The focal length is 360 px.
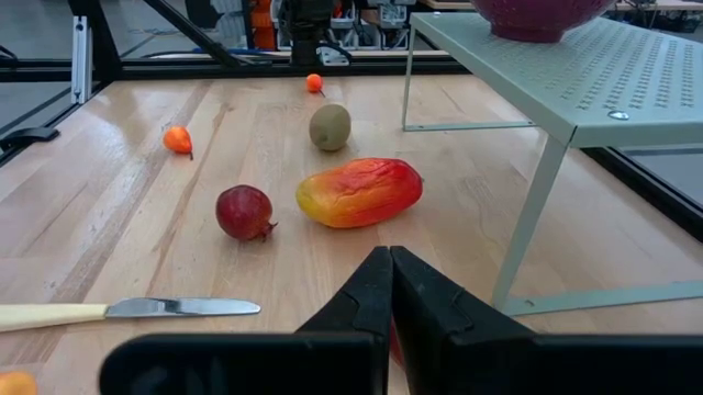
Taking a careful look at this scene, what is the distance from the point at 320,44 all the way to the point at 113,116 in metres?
0.389

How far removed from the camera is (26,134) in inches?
18.30

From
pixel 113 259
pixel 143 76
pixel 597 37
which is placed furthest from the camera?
pixel 143 76

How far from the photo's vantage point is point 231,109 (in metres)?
0.572

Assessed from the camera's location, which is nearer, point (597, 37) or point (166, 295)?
point (166, 295)

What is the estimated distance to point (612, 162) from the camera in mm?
434

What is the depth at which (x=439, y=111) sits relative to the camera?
1.898ft

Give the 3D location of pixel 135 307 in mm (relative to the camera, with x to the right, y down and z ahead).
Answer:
(-162, 81, 260)

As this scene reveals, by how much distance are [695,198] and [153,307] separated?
20.36 inches

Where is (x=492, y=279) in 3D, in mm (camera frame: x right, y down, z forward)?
(116, 68, 294)

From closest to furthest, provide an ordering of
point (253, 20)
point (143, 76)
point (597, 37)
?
point (597, 37) → point (143, 76) → point (253, 20)

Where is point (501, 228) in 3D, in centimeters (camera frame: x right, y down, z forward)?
(14.4, 3.0, 34.5)

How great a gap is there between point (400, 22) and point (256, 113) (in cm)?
203.0

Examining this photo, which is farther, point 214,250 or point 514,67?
point 214,250

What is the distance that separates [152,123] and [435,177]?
418 mm

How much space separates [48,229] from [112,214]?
0.053m

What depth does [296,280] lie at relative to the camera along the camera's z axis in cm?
28.9

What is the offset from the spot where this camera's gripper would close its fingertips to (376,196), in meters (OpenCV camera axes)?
(0.010, -0.020, 0.213)

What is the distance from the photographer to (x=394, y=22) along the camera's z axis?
89.00 inches

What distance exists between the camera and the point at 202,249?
1.031ft

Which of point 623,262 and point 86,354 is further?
point 623,262

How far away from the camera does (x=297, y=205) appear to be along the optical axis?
1.215ft

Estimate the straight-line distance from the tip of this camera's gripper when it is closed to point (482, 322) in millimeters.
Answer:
50

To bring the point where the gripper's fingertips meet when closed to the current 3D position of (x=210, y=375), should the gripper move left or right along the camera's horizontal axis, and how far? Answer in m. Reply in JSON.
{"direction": "left", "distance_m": 0.025}

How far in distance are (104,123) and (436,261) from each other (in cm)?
52.0

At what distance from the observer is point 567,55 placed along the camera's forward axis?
0.282 metres

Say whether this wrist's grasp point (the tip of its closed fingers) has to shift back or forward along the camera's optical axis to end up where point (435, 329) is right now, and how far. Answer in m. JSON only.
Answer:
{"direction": "back", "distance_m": 0.047}
